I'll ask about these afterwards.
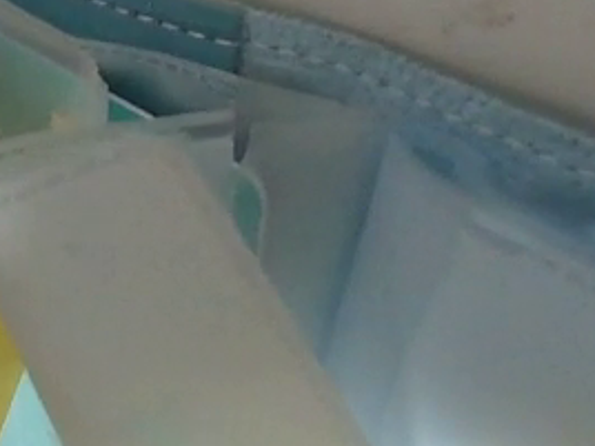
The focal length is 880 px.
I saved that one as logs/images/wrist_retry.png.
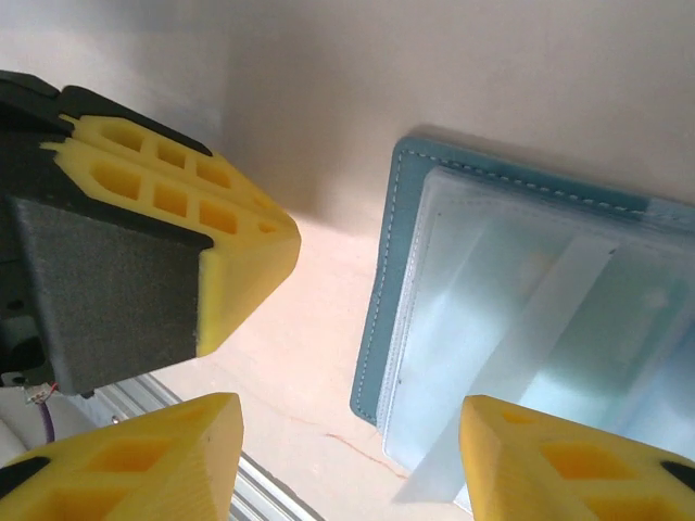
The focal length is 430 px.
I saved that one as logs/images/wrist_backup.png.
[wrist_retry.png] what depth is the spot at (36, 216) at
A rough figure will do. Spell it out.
eight centimetres
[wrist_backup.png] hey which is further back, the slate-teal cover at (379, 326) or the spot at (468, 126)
the slate-teal cover at (379, 326)
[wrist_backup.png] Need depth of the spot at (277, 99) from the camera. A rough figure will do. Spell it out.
thirteen centimetres
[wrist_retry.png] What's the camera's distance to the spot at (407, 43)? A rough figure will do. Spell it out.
eight centimetres
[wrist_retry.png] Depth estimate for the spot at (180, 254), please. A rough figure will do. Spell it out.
eight centimetres
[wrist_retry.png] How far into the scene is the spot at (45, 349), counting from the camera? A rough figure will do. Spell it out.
eight centimetres
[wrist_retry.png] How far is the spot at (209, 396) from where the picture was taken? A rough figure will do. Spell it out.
nine centimetres
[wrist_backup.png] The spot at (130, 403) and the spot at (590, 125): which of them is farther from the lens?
the spot at (130, 403)
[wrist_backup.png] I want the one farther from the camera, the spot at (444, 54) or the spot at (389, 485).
the spot at (389, 485)
